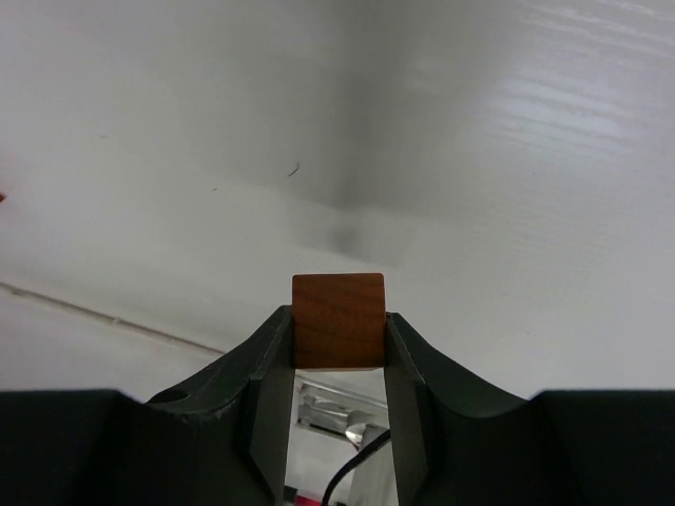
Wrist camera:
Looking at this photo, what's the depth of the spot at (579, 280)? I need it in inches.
7.8
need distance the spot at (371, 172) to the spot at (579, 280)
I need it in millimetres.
114
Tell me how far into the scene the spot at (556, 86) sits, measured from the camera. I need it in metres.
0.134
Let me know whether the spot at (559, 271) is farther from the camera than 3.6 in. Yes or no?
Yes
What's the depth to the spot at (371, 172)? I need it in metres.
0.180
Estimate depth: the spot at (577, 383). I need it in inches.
10.6
